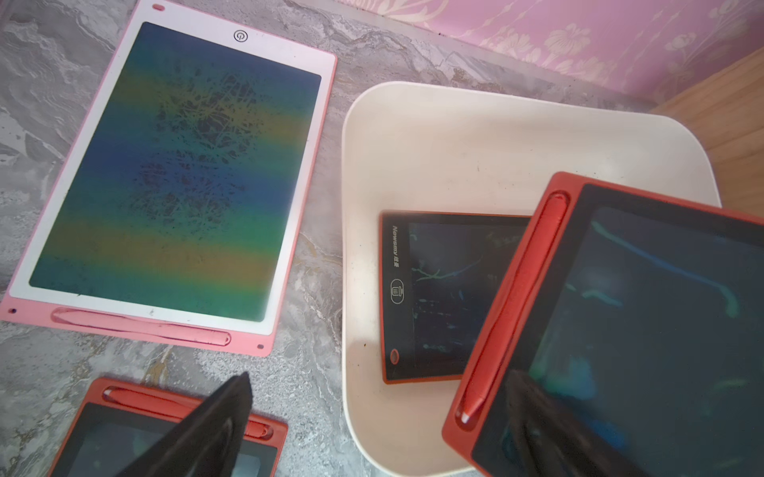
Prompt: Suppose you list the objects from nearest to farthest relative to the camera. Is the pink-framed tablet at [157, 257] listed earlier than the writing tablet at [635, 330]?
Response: No

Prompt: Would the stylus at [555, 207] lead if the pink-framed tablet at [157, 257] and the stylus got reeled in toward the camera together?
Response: Yes

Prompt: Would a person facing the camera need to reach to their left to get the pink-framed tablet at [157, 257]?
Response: No

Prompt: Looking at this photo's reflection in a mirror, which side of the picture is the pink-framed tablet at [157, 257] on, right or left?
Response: Right

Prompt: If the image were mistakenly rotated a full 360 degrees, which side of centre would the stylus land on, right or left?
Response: Right

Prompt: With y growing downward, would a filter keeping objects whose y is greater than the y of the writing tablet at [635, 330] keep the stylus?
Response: No

